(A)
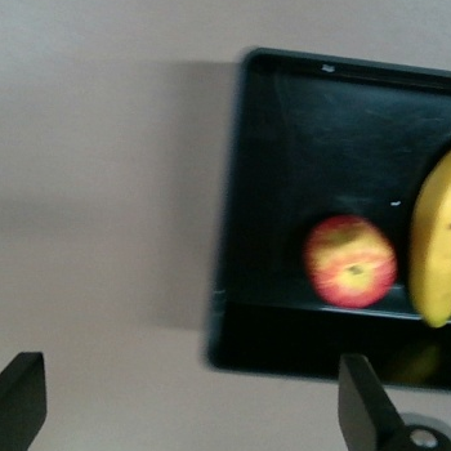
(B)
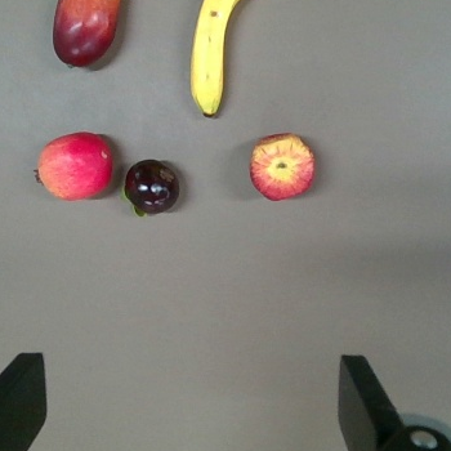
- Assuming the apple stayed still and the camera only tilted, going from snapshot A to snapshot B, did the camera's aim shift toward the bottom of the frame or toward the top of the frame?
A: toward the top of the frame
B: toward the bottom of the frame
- B
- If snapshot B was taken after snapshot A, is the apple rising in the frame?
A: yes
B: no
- A
